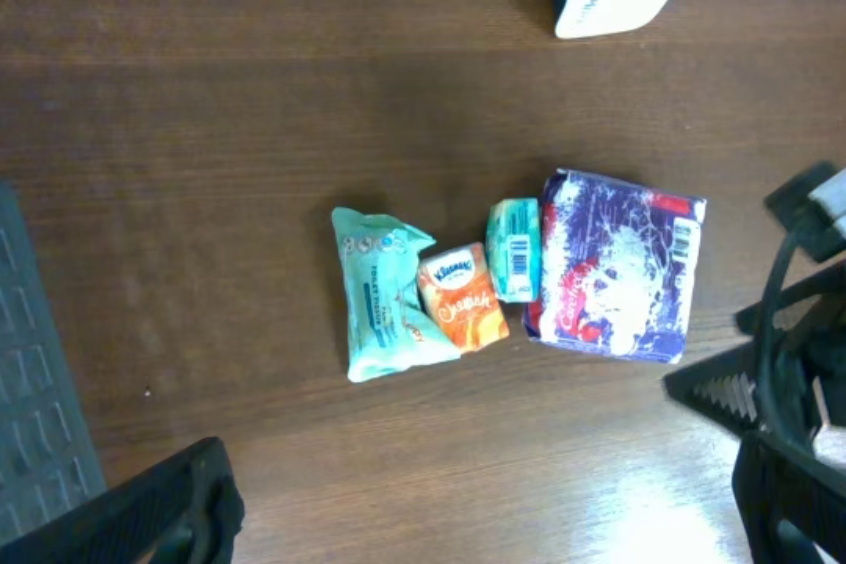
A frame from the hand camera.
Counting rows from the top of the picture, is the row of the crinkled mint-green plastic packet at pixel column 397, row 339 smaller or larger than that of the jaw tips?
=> smaller
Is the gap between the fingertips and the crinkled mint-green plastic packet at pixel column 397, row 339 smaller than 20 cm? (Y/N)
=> N
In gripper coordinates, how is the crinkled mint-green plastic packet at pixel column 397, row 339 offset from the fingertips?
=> 6.3 cm to the left, 11.9 cm down, 23.0 cm forward
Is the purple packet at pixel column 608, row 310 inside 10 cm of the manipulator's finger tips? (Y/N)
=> N
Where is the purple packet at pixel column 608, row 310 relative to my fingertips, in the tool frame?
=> 8.8 cm to the right, 10.9 cm down, 25.2 cm forward
